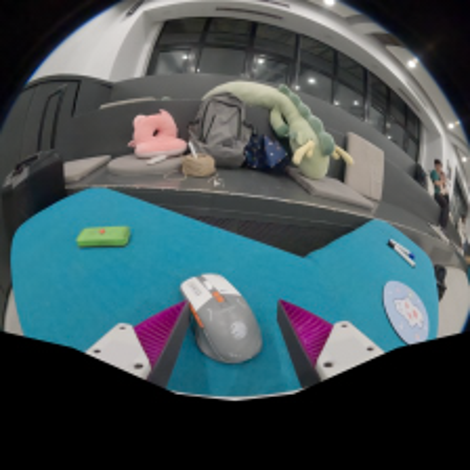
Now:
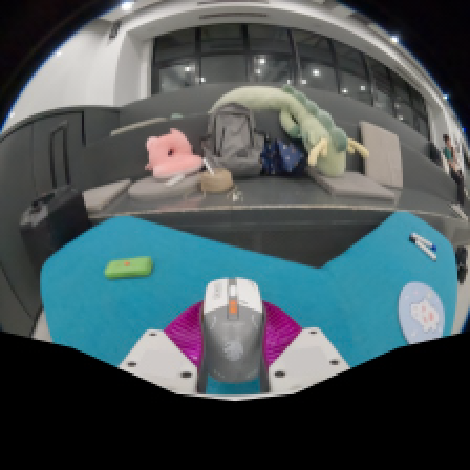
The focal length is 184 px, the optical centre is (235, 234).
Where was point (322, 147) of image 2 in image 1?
[308, 149]
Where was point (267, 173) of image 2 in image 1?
[248, 166]
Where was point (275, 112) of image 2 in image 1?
[267, 109]
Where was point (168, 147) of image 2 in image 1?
[155, 127]
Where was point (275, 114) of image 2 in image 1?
[267, 111]
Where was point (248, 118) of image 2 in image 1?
[240, 110]
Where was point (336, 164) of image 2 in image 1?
[319, 167]
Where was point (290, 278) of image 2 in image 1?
[277, 261]
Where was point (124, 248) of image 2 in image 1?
[99, 218]
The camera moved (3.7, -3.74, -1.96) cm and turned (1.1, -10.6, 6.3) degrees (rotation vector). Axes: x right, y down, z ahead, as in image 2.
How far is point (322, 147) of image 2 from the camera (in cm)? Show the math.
Match in image 1: (308, 149)
Lens distortion: too large to triangulate
Depth: about 72.2 cm
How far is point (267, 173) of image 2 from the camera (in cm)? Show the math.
Match in image 1: (248, 166)
Lens distortion: small
Without the rotation = (248, 166) rotated by (-1.1, 10.6, -6.3) degrees = (275, 165)
Disparity in x = 275 - 267 = 8 px, too small to triangulate
Depth: about 101.7 cm
